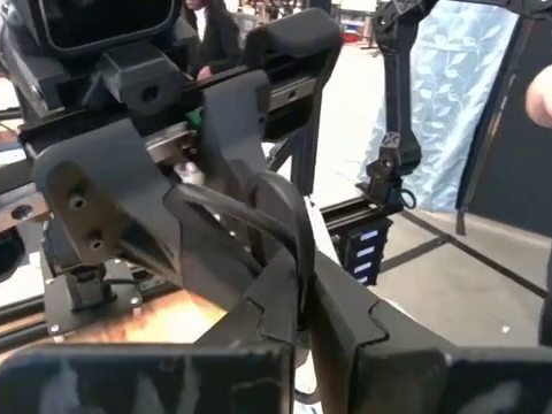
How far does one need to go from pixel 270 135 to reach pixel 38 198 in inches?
4.37

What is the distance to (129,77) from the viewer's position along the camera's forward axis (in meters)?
0.12

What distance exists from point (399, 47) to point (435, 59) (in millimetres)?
1723

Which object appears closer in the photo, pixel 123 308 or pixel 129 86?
pixel 129 86

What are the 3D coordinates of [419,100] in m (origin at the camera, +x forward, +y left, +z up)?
(2.283, -0.869, 0.647)

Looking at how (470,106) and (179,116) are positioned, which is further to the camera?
(470,106)

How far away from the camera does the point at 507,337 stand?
5.222 ft

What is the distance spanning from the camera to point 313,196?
26.46 inches

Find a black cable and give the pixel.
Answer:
[283, 224]

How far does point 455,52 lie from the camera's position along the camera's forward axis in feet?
6.77

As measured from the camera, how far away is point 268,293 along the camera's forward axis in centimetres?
7.7

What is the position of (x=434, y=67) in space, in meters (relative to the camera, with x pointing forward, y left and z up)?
(2.156, -0.908, 0.803)

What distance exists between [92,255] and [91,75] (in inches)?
2.57

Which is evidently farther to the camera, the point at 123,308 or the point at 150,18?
the point at 123,308

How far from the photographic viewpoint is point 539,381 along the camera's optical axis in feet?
0.12

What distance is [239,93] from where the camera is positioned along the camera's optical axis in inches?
5.44

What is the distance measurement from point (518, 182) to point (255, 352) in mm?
2585

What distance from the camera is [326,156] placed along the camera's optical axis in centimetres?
320.5
